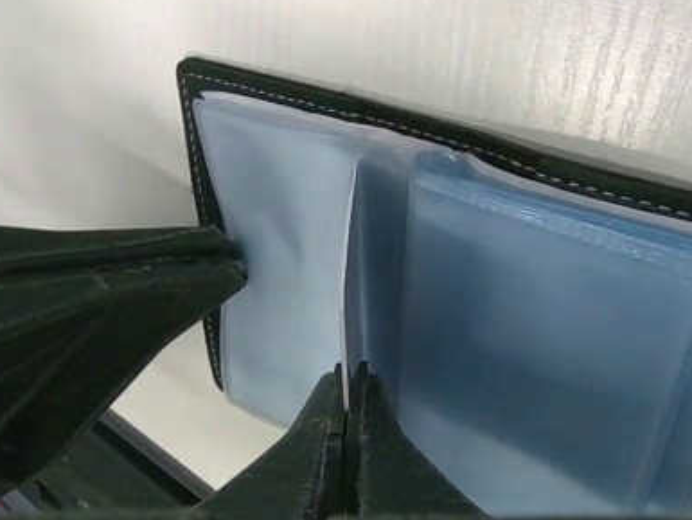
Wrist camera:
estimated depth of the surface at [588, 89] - 12 centimeters
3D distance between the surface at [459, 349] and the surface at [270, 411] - 8 centimeters
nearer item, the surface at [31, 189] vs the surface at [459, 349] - the surface at [459, 349]
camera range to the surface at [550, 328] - 13 centimeters
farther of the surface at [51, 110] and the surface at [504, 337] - the surface at [51, 110]
